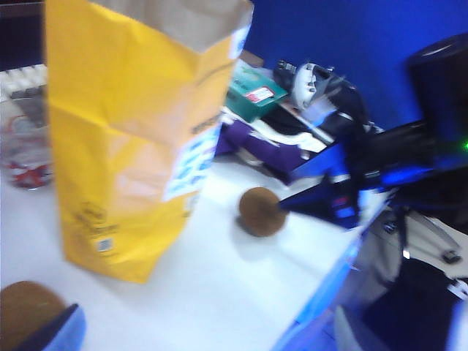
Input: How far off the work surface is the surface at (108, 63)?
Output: 24.7 cm.
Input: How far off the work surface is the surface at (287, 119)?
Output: 5.4 cm.
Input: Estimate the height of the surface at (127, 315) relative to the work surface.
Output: 0.0 cm.
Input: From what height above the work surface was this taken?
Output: 34.4 cm.
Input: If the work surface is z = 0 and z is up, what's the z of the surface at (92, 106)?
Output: 21.4 cm.
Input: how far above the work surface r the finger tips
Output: 25.3 cm.
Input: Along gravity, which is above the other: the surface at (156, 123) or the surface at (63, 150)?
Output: The surface at (156, 123).
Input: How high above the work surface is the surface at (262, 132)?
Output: 5.2 cm.
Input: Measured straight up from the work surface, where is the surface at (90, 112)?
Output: 20.9 cm.
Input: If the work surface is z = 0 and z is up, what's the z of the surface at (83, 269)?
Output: 0.0 cm.
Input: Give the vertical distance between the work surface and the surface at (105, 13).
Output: 27.5 cm.
